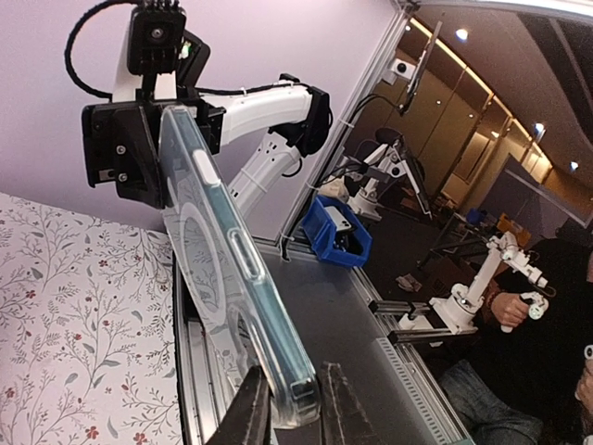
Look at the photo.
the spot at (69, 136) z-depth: 0.55 metres
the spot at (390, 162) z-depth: 0.87 metres
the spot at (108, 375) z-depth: 0.35 metres
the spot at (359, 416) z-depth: 0.06 metres
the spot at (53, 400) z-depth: 0.28 metres
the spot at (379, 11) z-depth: 0.61 metres
